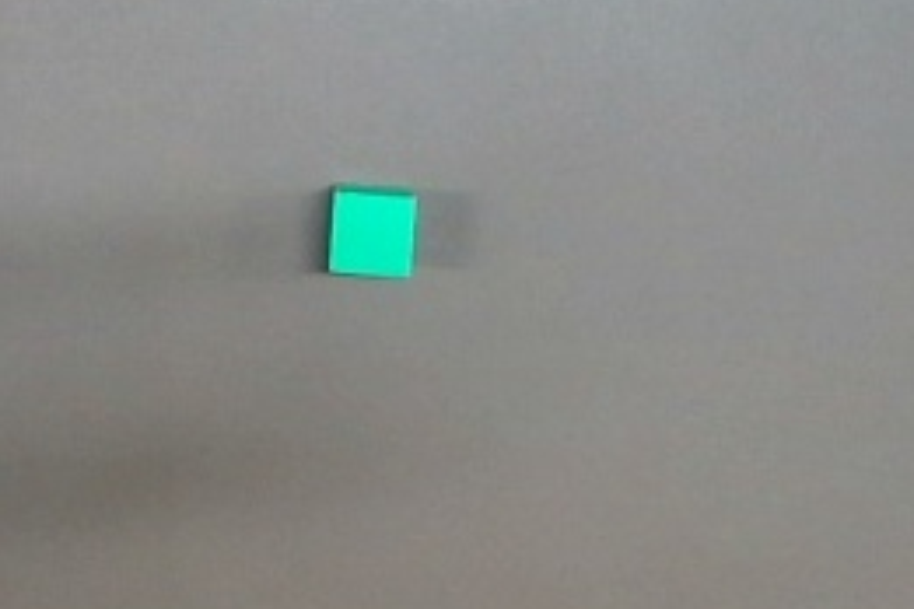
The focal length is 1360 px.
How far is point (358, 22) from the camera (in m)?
0.588
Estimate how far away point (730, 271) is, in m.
0.615
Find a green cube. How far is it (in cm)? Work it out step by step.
Location: (372, 222)
Edge pixels: (370, 274), (375, 190)
Size in pixels = sqrt((375 - 370)^2 + (274 - 190)^2) = 84 px
Actual size: about 3.6 cm
Depth = focal length * actual size / size in pixels = 1360 * 3.6 / 84 = 58.3 cm
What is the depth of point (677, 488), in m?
0.637
